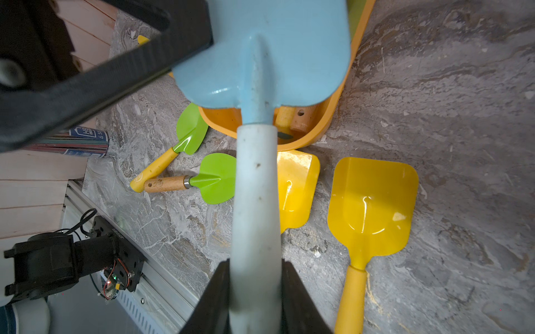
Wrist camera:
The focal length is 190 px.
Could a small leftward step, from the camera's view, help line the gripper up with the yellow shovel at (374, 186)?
No

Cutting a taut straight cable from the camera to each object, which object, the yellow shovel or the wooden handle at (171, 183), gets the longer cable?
The wooden handle

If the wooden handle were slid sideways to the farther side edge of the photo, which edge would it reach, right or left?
Right

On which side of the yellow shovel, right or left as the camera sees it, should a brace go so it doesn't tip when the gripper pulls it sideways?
Left

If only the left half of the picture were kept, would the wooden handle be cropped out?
No

